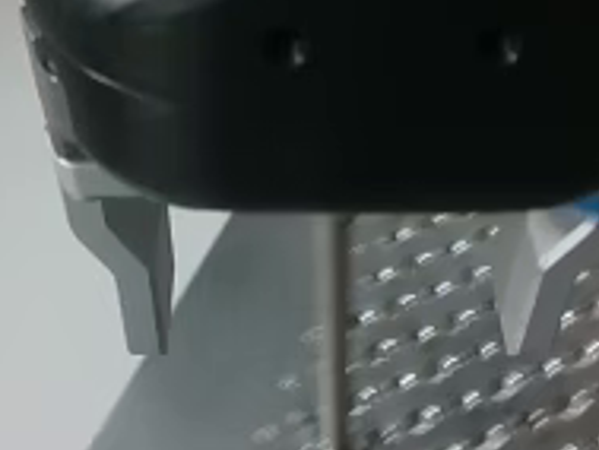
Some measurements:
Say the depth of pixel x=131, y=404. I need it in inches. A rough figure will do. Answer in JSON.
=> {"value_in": 12}
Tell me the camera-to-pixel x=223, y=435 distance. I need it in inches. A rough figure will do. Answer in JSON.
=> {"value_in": 11}
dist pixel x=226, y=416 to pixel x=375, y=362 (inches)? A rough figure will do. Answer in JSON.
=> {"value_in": 2}
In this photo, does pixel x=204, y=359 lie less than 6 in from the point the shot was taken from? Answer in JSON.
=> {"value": false}
